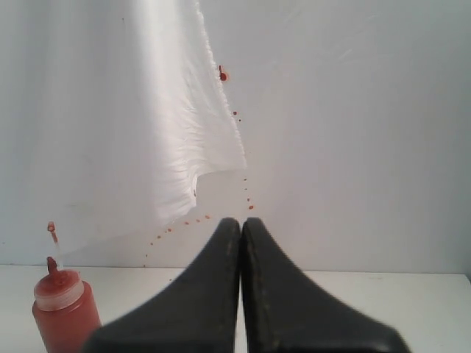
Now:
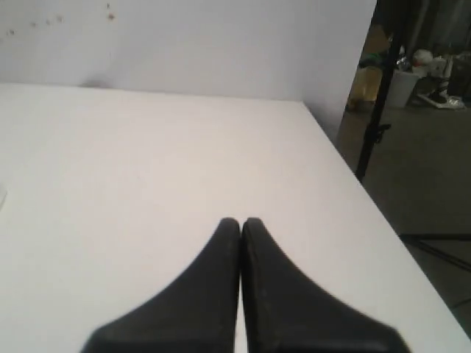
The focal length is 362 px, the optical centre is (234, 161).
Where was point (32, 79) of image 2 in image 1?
[184, 263]
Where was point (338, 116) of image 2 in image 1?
out of view
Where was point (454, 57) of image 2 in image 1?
out of view
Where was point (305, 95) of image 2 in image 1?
[466, 267]
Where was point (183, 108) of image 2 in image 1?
hidden
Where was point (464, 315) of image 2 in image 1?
out of view
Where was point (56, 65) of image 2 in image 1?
hidden
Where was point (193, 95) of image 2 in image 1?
[333, 272]
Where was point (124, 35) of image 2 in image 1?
hidden
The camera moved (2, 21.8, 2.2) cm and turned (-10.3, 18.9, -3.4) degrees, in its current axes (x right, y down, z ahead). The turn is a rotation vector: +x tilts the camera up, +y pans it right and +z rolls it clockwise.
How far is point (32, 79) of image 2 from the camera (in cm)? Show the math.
In image 1: (184, 263)
Lens distortion: small
Without the rotation = (184, 263) rotated by (10.3, -18.9, 3.4) degrees = (51, 195)
Disparity in y = 195 - 79 = 116 px
Pixels from centre = 195 - 161 = 34 px
Depth = (focal length * move down - pixels from centre * move ahead) / disparity = (362 * 21.8 - 34 * 2.2) / 116 = (7891.6 - 74.8) / 116 = 7816.8 / 116 = 67.4 cm
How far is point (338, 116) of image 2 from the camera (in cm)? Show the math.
In image 1: out of view, so can't triangulate
Depth by eye ~ 80.3 cm
